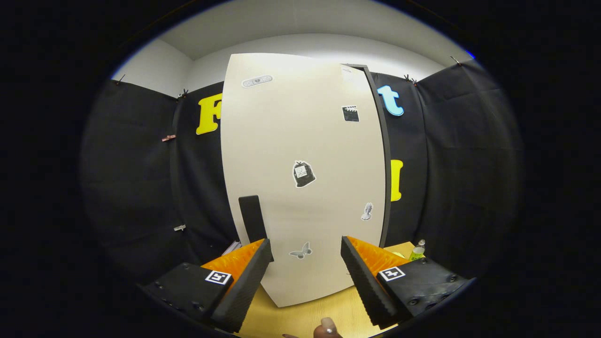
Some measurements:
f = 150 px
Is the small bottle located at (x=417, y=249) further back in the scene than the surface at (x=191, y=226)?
no
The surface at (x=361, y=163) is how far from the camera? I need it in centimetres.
Its depth is about 32 cm.
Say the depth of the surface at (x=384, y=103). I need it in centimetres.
It's 75 cm away.
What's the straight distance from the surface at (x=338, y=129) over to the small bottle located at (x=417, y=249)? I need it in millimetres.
Straight line: 643 mm.
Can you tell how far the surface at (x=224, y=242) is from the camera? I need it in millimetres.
808 mm.
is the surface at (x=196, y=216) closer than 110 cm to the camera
yes
